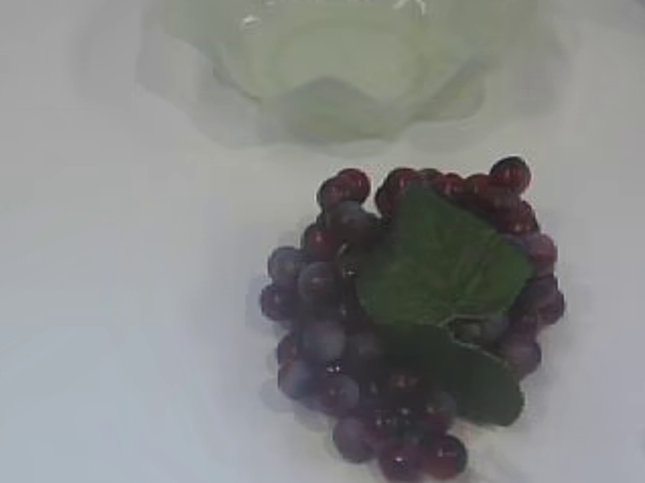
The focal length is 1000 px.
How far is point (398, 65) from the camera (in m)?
0.588
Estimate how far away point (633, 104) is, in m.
0.566
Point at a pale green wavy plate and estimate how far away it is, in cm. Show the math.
Location: (351, 29)
Opposite edges: (181, 40), (516, 40)
Size in the image = 516 - 181 = 335 px
Actual size ≈ 18.9 cm
Distance from the camera = focal length × actual size / size in the image = 1000 × 18.9 / 335 = 56.4 cm
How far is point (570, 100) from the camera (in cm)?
57.0
